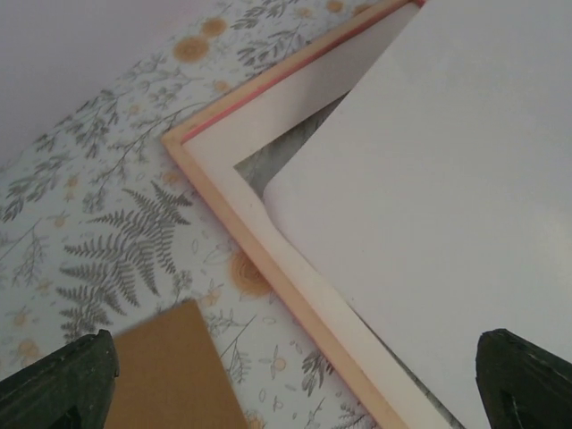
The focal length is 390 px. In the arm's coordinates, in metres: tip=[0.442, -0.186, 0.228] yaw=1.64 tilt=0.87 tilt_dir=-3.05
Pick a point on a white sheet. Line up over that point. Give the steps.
White sheet: pixel (520, 89)
Going straight down, the gripper lands at: (303, 379)
Gap right in the picture: about 0.142 m
Gap up in the picture: about 0.164 m
Picture right, in the arm's axes = (cos(yaw), sin(yaw)) = (cos(1.64), sin(1.64)) = (-0.069, 0.998)
Picture up, in the arm's axes = (-sin(yaw), cos(yaw)) = (-0.998, -0.069)
Move = gap right * picture right + gap up * picture up = 0.142 * (-0.069, 0.998) + 0.164 * (-0.998, -0.069) = (-0.173, 0.130) m
Target = tip + move = (0.442, -0.186) + (-0.173, 0.130) = (0.269, -0.056) m
Length of the move = sqrt((-0.173)^2 + 0.130^2) = 0.216 m
Lined up before the move (within 0.02 m)? 0.216 >= 0.02, so no
